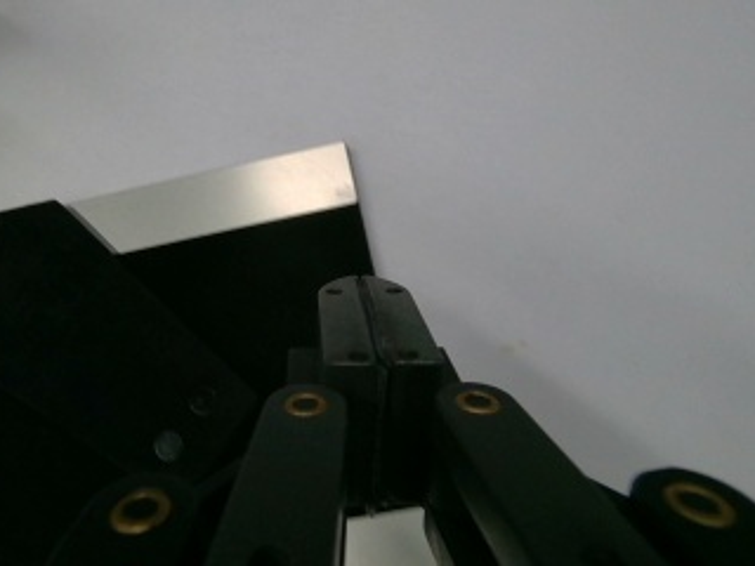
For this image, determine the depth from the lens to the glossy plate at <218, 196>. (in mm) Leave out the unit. 197
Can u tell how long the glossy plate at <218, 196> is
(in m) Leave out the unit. 0.101
